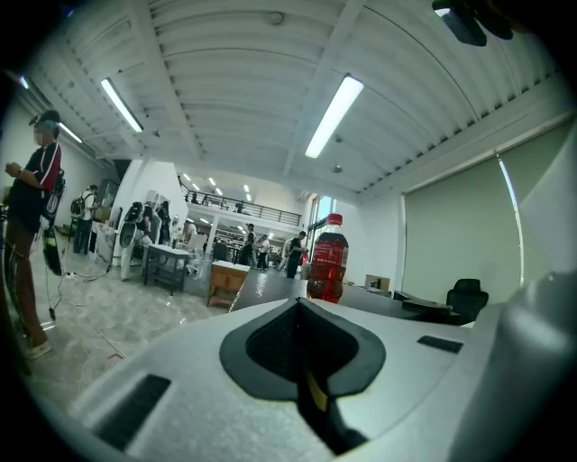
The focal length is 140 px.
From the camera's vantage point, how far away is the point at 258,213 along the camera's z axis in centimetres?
533.7

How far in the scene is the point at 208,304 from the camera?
1.980 metres

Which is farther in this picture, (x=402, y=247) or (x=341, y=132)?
(x=402, y=247)

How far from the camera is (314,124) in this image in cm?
158.0

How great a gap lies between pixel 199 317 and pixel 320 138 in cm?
289.6

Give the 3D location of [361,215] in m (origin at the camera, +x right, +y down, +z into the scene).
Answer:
(1.589, -0.344, 2.886)

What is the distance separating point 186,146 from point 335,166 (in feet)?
9.893

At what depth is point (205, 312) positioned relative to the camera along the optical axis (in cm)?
170.8

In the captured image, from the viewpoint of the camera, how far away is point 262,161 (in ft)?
8.603

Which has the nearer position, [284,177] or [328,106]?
[328,106]

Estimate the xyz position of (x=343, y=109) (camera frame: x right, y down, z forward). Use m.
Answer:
(0.503, -1.191, 1.035)

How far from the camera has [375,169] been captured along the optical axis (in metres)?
2.175

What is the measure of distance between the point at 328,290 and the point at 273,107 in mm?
2091

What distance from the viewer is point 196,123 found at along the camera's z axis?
1636 millimetres

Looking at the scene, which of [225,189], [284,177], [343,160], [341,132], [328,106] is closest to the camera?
[328,106]

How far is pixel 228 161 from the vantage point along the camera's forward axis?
8.538ft

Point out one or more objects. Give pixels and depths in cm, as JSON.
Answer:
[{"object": "bottle", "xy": [327, 258], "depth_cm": 21.6}]

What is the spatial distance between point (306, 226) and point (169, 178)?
543.2 centimetres
